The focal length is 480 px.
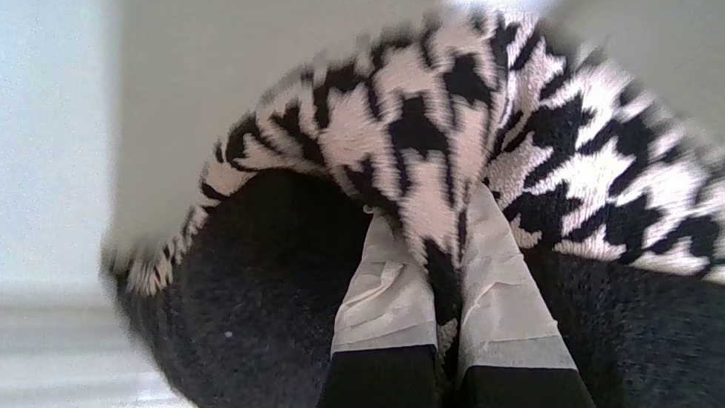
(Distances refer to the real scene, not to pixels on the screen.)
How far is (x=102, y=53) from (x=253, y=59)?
5.80 inches

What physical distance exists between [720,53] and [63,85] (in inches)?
27.59

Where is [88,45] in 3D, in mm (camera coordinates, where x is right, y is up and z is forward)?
(-257, 148, 465)

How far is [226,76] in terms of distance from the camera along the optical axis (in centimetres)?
52.1

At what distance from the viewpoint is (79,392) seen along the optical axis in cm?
36.3

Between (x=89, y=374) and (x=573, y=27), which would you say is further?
(x=573, y=27)

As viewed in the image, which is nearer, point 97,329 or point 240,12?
point 97,329

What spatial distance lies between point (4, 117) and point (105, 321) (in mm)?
188

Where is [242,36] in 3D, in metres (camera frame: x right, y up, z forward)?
(-0.134, 0.188, 0.549)

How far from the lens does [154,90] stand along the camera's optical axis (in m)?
0.479

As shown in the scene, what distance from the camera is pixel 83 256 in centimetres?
39.8

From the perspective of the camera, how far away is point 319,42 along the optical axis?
59.3cm

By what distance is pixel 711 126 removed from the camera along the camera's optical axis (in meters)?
0.542

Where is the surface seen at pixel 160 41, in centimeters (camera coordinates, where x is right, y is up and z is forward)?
(-20.5, 16.5, 50.1)

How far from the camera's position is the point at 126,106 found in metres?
0.459

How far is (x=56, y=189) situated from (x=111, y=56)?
0.471ft

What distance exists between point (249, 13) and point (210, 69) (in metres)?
0.097

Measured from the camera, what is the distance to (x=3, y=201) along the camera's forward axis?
386 millimetres

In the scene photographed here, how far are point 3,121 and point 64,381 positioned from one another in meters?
0.216

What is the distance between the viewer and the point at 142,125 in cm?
45.9
